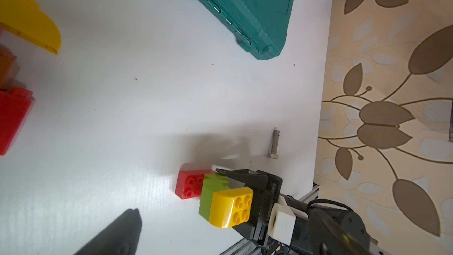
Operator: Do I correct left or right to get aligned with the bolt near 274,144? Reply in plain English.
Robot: Relative to my fingers, the bolt near 274,144 is on my right.
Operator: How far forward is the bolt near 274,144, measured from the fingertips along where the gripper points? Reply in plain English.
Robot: The along-axis distance from the fingertips to the bolt near 274,144 works out to 27.6 centimeters.
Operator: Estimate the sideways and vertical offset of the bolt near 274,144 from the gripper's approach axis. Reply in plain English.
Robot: Aligning the claw with the bolt near 274,144 in the gripper's frame takes 11.8 centimeters to the right and 14.2 centimeters down.
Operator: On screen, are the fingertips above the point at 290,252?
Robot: Yes.
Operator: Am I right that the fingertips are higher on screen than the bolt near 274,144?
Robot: No.
